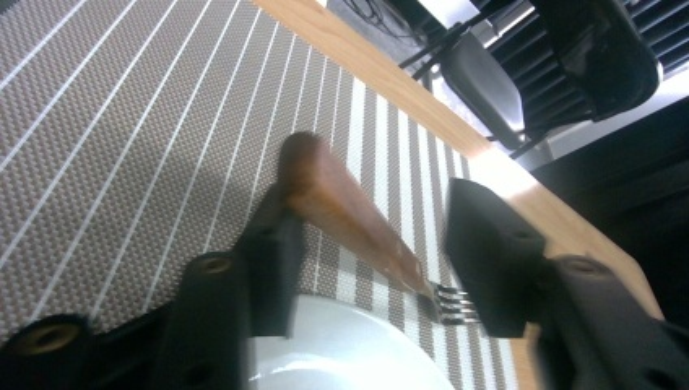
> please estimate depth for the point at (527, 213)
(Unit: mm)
Roughly 365 mm.
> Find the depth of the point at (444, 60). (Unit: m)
Roughly 0.985 m.
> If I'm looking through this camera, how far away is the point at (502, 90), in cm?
Roughly 112.6 cm.
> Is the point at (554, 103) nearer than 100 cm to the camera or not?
No.
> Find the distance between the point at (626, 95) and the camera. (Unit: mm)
Roughly 842 mm.
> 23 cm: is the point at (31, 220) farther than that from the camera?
No.
